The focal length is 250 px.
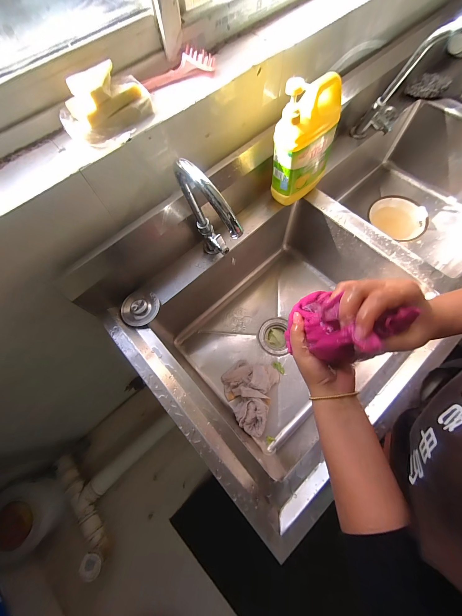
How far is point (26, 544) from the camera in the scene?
3.132 ft

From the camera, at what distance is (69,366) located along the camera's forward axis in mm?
832

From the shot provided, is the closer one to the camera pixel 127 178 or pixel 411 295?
pixel 411 295

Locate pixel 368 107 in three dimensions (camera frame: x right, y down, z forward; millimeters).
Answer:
(410, -597, 732)

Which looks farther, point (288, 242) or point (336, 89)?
point (288, 242)

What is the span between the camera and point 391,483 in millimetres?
255

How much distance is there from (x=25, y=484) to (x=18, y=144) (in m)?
1.28

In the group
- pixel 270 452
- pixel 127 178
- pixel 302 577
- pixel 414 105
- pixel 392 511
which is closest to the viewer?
pixel 392 511

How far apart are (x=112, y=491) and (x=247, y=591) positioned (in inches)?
27.40

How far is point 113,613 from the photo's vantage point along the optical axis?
0.98 metres

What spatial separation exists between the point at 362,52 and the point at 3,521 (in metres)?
1.92

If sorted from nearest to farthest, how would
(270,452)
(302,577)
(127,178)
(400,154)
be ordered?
(127,178) → (270,452) → (400,154) → (302,577)

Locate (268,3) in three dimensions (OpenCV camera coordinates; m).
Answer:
(0.072, -0.583, 0.471)

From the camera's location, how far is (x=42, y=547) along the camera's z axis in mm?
976

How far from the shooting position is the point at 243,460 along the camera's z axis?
438mm

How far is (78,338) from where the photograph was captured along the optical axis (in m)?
0.75

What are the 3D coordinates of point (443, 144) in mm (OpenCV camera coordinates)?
(715, -549, 826)

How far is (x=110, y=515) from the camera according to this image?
1049mm

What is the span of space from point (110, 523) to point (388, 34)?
75.86 inches

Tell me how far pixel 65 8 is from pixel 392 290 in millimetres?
559

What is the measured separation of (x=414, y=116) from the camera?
813 mm

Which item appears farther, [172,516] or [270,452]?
[172,516]

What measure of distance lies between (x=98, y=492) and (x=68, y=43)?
143.6 centimetres
